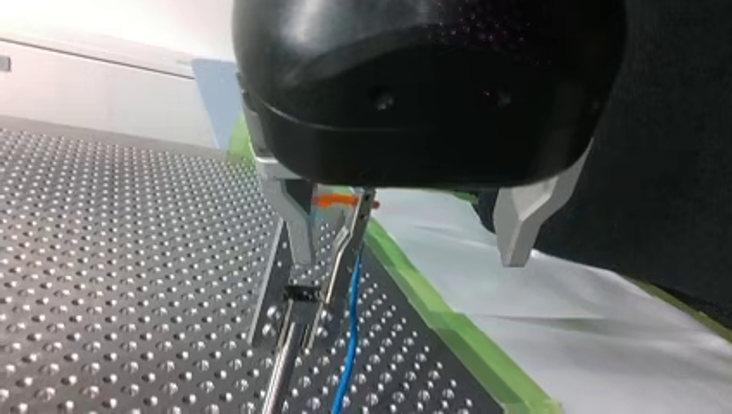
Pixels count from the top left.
Q1. How far off is the surface at column 182, row 88 from whoever took this picture?
A1. 116.4 centimeters

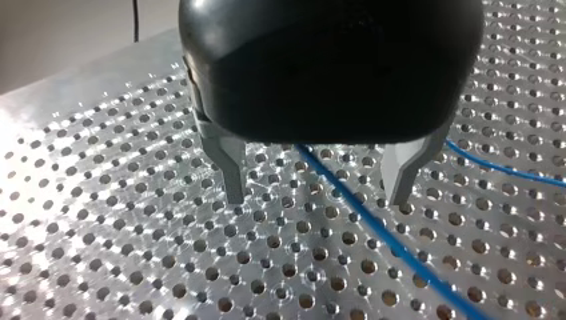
Q2. How far off is the surface at column 140, row 267 from whoever took this picture?
A2. 24.3 centimeters

